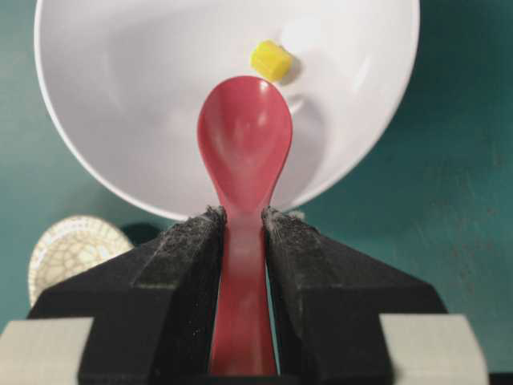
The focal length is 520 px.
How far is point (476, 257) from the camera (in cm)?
24.8
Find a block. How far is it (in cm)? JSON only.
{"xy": [272, 60], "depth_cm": 23.9}
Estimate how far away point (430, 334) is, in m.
0.07
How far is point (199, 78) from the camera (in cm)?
25.8
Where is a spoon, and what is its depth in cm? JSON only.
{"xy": [244, 144], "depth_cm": 19.9}
